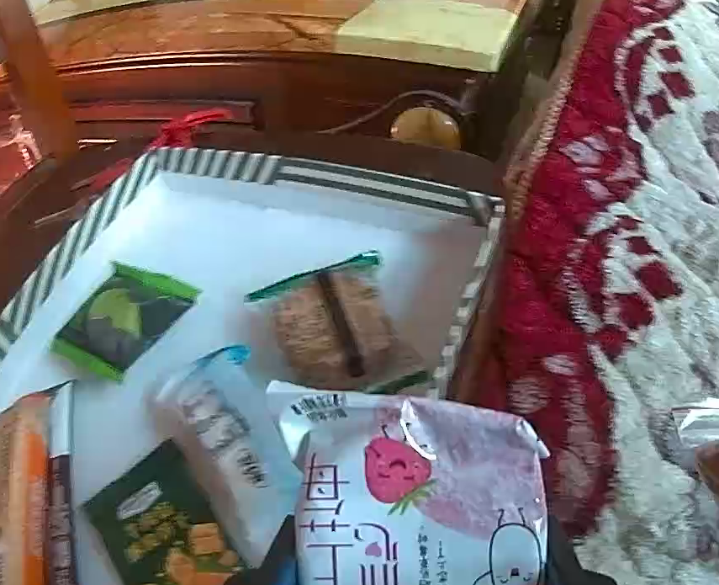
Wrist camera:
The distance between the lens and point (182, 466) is 19.2 centimeters.
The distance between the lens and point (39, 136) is 38.1 centimeters.
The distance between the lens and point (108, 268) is 28.1 centimeters.
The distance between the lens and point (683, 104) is 37.1 centimeters.
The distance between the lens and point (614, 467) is 19.6 centimeters.
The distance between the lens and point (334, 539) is 9.3 centimeters.
